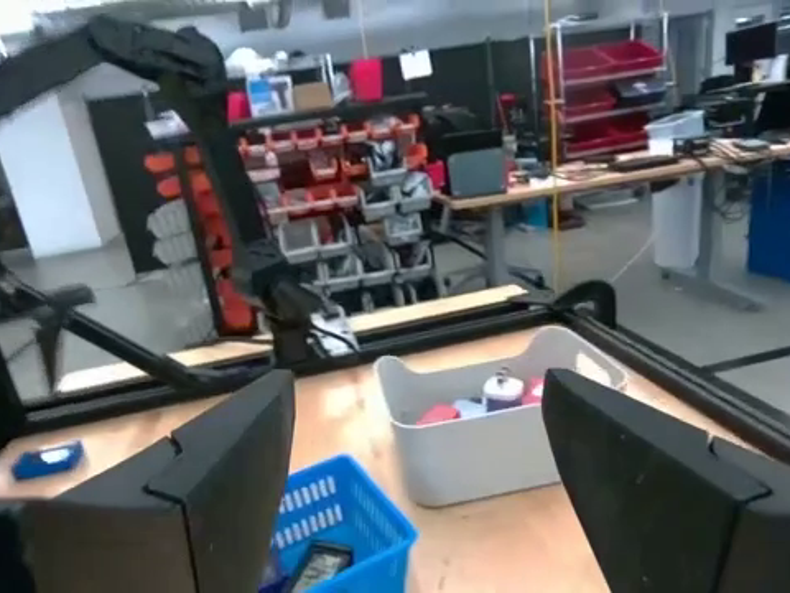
my fingertips and the basket near x=336, y=509: how far apart? 0.341 m.
